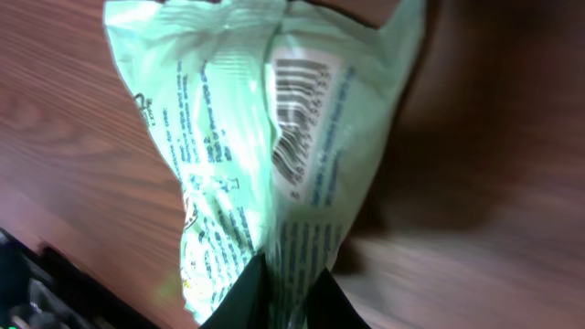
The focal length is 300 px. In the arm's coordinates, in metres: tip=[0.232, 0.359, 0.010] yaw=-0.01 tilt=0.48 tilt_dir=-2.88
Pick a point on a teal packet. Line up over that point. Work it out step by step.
Teal packet: pixel (265, 81)
Where the gripper would land: (313, 232)
Gap right in the picture ≈ -0.012 m
Gap up in the picture ≈ 0.058 m
Picture right, in the arm's axes = (cos(yaw), sin(yaw)) = (cos(-0.01), sin(-0.01)) = (1.000, -0.010)
Picture up, in the arm's axes = (-sin(yaw), cos(yaw)) = (0.010, 1.000)
Move = gap right × picture right + gap up × picture up = -0.012 × (1.000, -0.010) + 0.058 × (0.010, 1.000) = (-0.011, 0.058) m
Target = tip + move = (0.232, 0.359) + (-0.011, 0.058) = (0.221, 0.417) m
Length of the move = √((-0.011)² + 0.058²) = 0.059 m
Lined up to begin with (within 0.02 m)? 0.059 ≥ 0.02, so no
